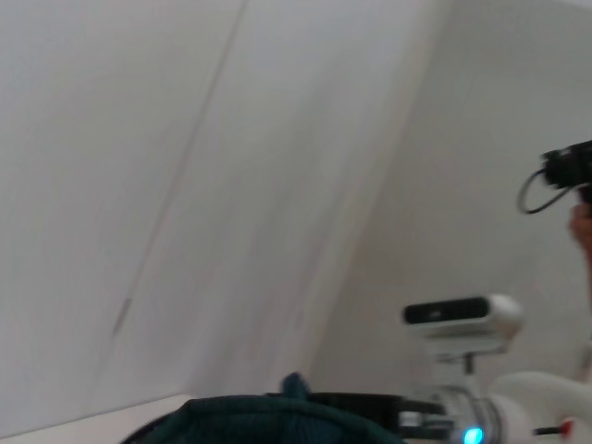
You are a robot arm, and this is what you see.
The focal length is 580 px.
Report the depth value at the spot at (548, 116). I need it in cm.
Close to 163.6 cm.

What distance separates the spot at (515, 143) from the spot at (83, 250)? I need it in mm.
Roughly 1390 mm in a straight line.

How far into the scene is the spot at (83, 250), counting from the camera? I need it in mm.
The depth is 539 mm.

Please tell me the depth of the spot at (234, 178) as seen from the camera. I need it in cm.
The depth is 77.4 cm.

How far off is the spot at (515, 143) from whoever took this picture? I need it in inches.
64.7 in from the camera.

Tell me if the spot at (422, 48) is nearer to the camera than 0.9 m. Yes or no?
no

